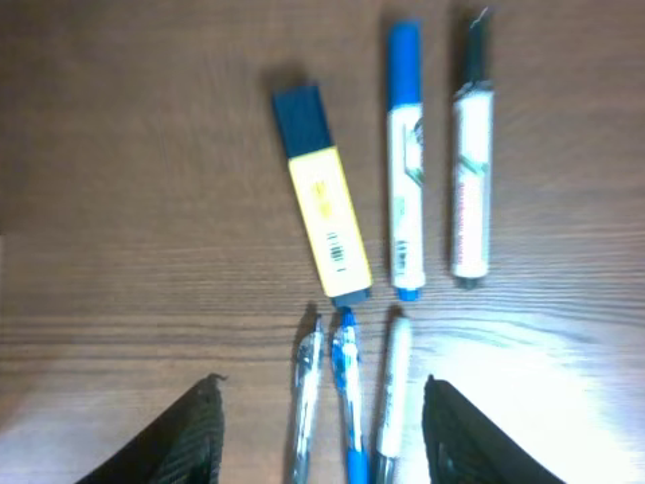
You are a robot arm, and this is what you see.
Query: Give the depth of the surface at (45, 369) relative to the camera.
Result: 25.4 centimetres
Query: the surface at (552, 159) vs the surface at (446, 463), which is further away
Result: the surface at (552, 159)
Query: Tell which is farther away: the surface at (239, 97) or the surface at (0, 442).
Result: the surface at (0, 442)
Query: I'm checking: the surface at (246, 147) further than 30 centimetres from the camera? (yes/no)
Result: no
Query: How far away does the surface at (82, 58) sit from the point where this was shot?
Result: 22.0 centimetres
Query: distance from the surface at (0, 442) to the surface at (552, 159)?
Result: 36.2 centimetres
